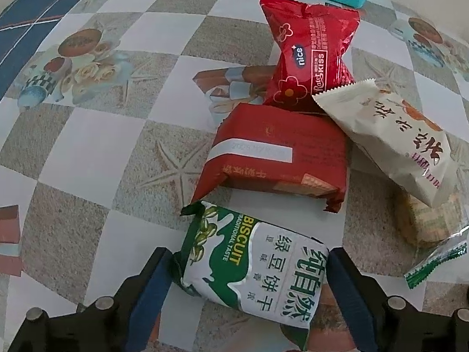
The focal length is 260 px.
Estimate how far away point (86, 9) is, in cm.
20.5
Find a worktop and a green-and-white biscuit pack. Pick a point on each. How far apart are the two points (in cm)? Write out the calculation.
Worktop: at (89, 164), depth ≈ 14.3 cm
Green-and-white biscuit pack: at (253, 270), depth ≈ 10.5 cm
Difference in the image plane ≈ 11.4 cm
Depth difference = 14.3 - 10.5 = 3.8 cm
Distance = sqrt(difference in the image plane^2 + depth difference^2) = sqrt(11.4^2 + 3.8^2) = 12.0 cm
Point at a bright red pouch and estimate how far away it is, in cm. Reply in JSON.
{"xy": [308, 55], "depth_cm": 12.9}
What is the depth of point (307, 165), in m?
0.123
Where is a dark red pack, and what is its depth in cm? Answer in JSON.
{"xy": [274, 160], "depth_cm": 12.1}
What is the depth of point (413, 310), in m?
0.065
